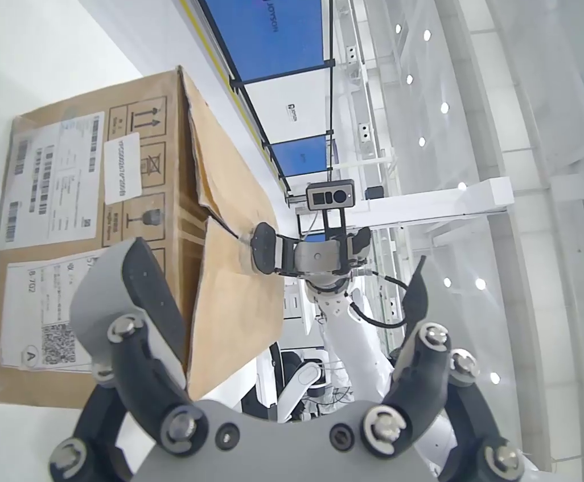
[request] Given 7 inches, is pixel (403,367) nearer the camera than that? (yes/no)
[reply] yes
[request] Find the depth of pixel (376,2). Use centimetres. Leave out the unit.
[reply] 593.9
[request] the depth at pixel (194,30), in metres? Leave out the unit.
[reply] 2.115
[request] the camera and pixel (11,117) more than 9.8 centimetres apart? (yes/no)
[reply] yes
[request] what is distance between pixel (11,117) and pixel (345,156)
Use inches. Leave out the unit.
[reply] 248.2
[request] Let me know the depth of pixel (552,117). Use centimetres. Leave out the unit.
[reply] 384.3
